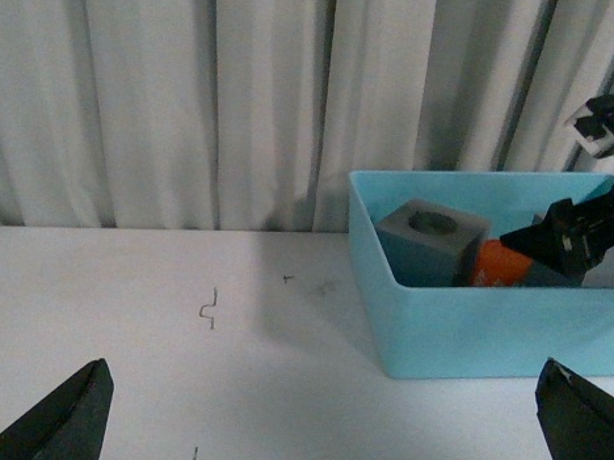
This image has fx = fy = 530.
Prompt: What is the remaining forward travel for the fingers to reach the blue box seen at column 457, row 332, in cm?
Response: roughly 25.9 centimeters

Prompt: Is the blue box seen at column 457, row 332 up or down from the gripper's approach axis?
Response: down

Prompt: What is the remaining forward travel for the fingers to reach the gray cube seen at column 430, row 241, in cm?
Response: roughly 35.6 centimeters

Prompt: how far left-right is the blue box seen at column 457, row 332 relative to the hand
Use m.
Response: right: 0.147 meters

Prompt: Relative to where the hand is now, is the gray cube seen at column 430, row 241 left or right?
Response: right

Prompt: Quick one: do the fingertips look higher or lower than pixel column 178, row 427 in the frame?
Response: higher

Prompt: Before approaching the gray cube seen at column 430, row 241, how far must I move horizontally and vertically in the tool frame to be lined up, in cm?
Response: right: 14.7 centimeters, then down: 16.6 centimeters

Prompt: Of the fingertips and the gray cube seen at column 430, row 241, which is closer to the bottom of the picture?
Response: the fingertips

